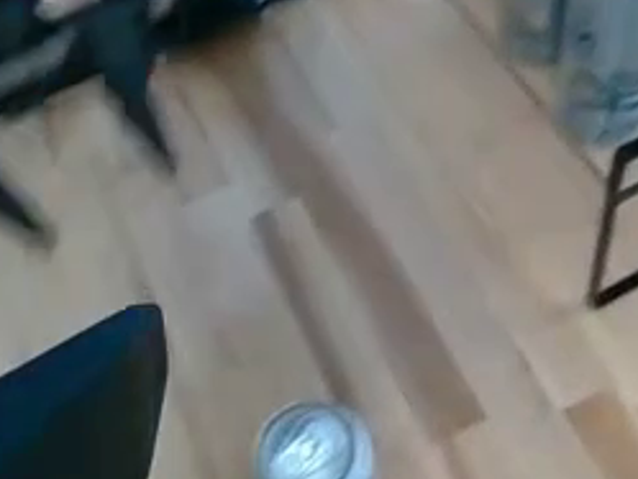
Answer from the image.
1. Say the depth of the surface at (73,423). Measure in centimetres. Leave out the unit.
8.1
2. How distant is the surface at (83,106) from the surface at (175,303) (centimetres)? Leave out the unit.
23.6
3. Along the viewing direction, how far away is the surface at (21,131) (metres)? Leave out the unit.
0.766
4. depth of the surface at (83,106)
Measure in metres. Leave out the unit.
0.771
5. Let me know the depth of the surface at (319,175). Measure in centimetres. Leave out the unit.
68.3
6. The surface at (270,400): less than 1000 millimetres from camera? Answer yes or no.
yes
